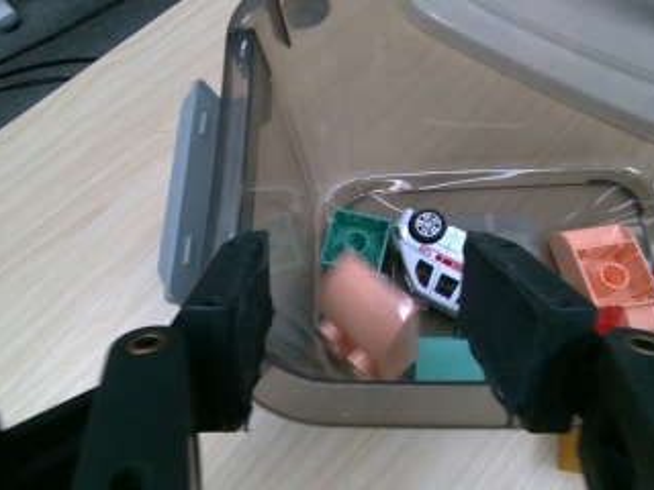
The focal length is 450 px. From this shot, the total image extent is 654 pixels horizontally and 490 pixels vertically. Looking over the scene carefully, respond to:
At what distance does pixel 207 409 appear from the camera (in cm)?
7.7

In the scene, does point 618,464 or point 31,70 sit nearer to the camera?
point 618,464

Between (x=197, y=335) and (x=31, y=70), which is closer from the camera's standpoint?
(x=197, y=335)

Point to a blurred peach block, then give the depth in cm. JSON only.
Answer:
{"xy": [366, 319], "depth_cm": 19.3}

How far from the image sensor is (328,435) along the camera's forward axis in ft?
0.73

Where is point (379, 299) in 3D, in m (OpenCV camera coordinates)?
(0.023, 0.024, 0.194)

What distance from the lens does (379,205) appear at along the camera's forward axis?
0.27m

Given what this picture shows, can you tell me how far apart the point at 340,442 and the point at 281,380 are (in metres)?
0.13

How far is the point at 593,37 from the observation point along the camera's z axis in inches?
11.53

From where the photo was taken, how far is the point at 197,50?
13.24 inches

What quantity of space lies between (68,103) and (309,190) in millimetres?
211

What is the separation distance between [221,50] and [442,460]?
0.31m

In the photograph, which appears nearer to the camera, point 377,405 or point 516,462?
point 377,405

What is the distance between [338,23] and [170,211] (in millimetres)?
247

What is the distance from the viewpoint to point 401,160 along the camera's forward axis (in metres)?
0.28

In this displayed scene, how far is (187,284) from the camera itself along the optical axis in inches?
5.64

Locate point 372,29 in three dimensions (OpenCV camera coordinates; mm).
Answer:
(34, -160, 328)

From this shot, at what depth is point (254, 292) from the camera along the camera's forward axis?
0.09 m
